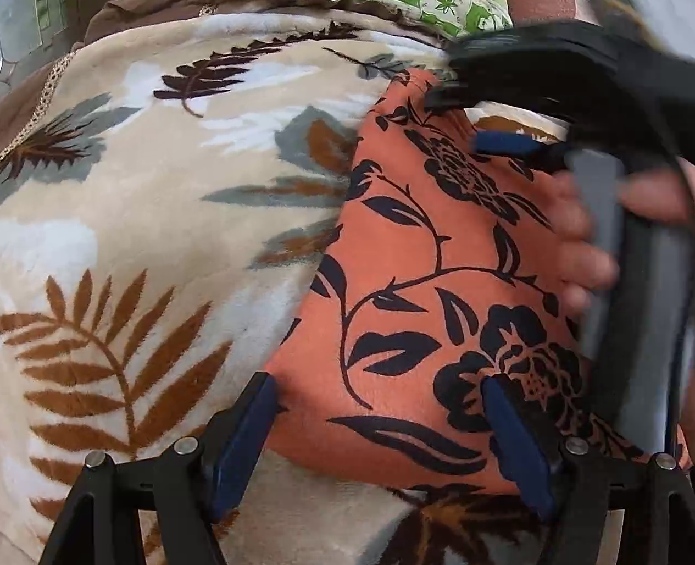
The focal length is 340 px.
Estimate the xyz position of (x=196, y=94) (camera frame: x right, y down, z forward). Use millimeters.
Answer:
(-116, -140, 204)

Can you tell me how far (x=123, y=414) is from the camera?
9.8 cm

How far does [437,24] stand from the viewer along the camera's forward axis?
252 millimetres

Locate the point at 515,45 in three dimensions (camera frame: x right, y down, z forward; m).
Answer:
(0.060, -0.089, 0.090)

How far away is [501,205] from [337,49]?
8.09 inches

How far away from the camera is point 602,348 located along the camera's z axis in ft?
0.275

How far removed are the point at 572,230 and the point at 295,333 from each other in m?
0.107

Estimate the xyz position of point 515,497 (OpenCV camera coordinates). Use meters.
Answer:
(0.071, 0.094, 0.110)

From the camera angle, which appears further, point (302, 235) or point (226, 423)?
point (302, 235)

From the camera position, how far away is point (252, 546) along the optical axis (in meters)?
0.084

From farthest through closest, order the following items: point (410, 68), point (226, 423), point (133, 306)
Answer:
point (410, 68)
point (133, 306)
point (226, 423)

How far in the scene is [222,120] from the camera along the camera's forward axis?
189 millimetres

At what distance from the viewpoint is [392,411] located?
100 mm

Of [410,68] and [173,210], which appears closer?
[173,210]

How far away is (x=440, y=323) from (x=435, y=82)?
0.175m

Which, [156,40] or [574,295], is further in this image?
[156,40]

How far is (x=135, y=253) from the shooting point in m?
0.132

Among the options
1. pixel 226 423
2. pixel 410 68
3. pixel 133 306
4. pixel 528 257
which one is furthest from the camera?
pixel 410 68

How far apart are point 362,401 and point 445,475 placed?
0.039 metres

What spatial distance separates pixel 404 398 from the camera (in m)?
0.103

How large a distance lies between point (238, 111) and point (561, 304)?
222 mm

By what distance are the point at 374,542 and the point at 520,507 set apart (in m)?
0.067

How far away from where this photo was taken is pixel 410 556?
9.1 centimetres
